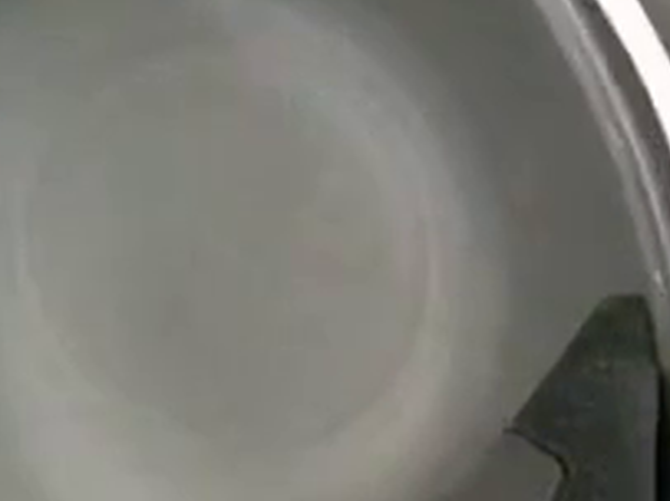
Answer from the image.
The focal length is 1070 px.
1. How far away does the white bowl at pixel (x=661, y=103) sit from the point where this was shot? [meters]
Approx. 0.175 m
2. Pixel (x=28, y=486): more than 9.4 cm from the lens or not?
Yes
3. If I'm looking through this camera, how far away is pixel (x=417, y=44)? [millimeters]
Approx. 134 mm
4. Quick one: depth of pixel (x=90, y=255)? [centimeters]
Approx. 16.7 cm
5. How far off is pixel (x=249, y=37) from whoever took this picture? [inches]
Approx. 5.9 in
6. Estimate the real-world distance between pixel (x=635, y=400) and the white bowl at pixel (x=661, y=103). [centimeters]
Approx. 10.9 cm
